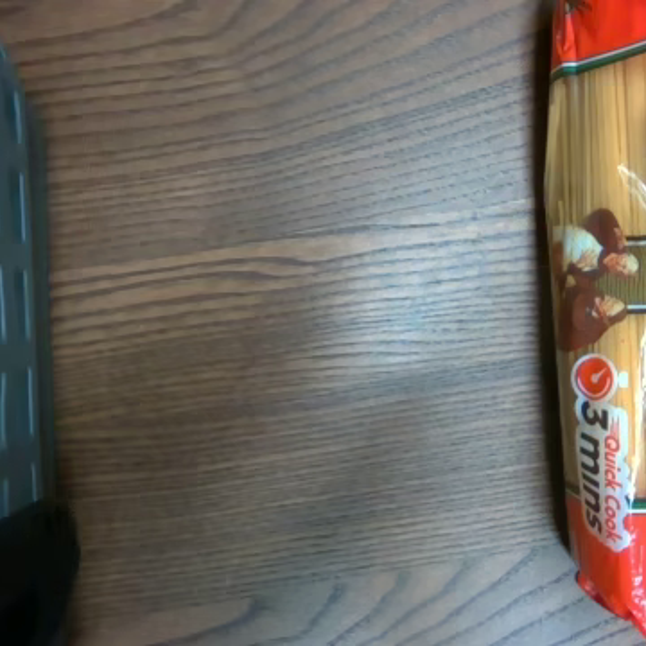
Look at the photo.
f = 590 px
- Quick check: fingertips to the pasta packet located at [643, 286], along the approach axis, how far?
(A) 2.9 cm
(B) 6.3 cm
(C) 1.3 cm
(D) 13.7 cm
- D
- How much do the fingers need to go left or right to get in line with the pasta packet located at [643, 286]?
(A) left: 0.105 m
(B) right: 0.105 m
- B
